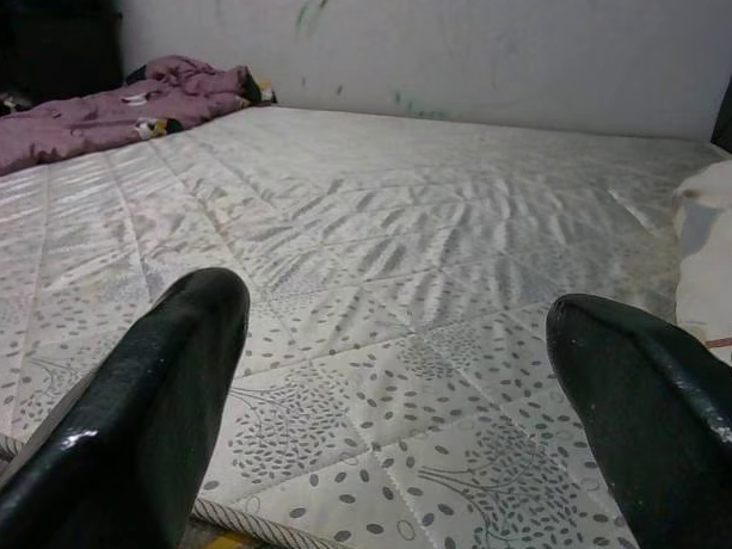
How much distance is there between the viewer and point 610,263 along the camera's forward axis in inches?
23.04

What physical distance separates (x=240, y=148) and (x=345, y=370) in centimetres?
77.3

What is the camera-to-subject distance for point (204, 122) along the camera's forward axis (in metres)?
1.27

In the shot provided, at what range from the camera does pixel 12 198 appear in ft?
2.32

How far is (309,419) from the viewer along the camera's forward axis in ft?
1.07

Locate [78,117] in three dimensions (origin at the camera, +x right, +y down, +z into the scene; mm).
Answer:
(-673, -367, 1127)

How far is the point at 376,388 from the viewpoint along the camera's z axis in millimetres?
356

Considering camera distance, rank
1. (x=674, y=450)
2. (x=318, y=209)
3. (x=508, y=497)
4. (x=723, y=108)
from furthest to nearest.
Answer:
(x=723, y=108)
(x=318, y=209)
(x=508, y=497)
(x=674, y=450)

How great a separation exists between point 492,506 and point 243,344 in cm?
22.4

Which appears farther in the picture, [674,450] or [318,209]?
[318,209]

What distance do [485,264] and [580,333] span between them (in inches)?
18.85

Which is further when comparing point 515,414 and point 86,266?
point 86,266

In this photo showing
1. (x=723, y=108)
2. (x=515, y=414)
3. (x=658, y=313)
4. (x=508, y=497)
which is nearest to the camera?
(x=508, y=497)

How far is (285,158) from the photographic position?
957 mm

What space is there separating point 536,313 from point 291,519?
303 millimetres

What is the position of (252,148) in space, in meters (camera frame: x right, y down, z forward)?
(-0.241, -0.267, 1.023)

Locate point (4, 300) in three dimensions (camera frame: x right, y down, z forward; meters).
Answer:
(-0.338, 0.024, 0.453)

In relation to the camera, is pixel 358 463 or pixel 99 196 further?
pixel 99 196

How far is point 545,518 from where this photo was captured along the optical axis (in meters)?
0.27

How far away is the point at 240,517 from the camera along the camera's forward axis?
0.841 feet

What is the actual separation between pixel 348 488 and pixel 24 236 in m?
0.54

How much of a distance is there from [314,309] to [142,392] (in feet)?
1.28

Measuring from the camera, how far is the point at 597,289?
51.7cm
